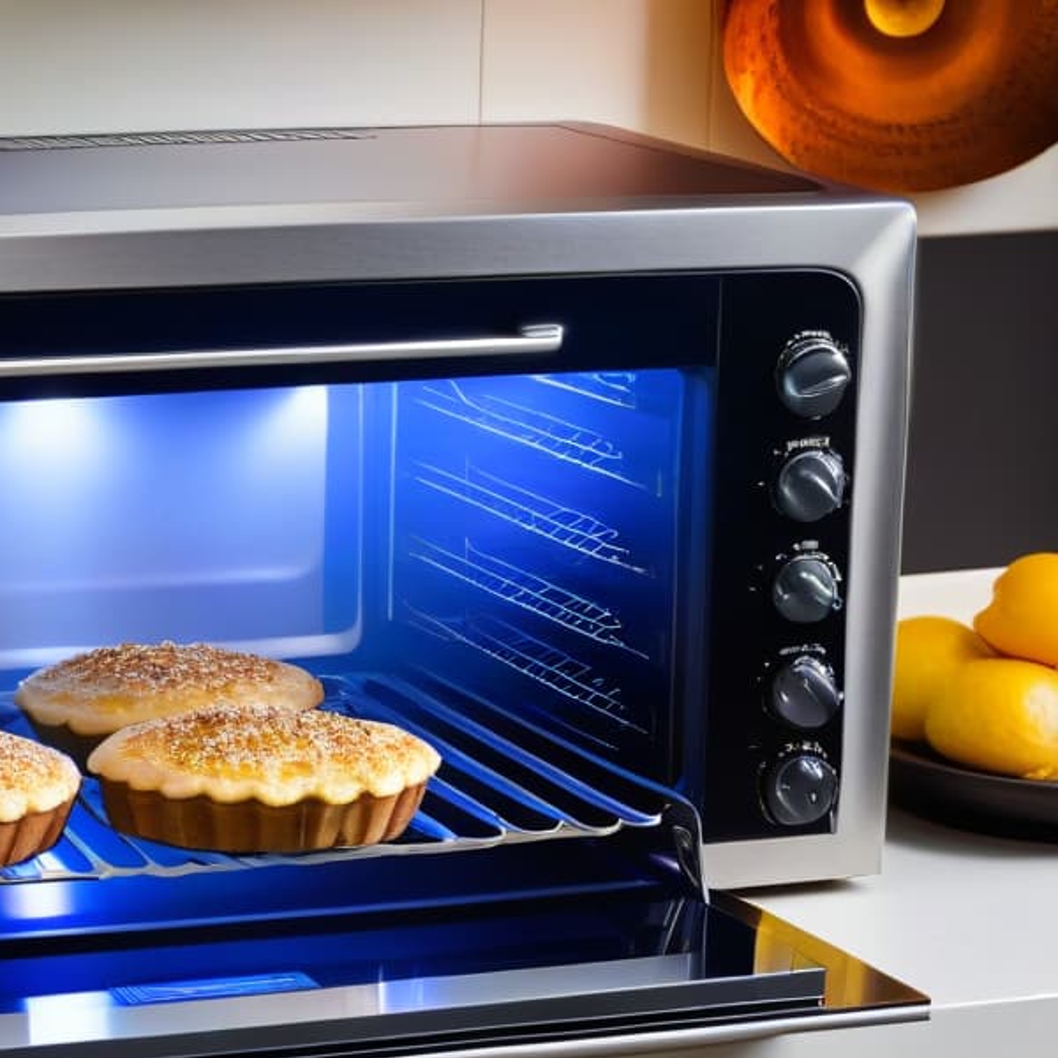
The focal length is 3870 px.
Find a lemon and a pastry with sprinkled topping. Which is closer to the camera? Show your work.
Lemon: pixel (926, 667), depth ≈ 154.4 cm
Pastry with sprinkled topping: pixel (263, 778), depth ≈ 135.2 cm
Compare the depths: 135.2 < 154.4
Answer: pastry with sprinkled topping
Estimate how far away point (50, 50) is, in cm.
158.5
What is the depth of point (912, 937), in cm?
140.0
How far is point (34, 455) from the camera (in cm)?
151.2
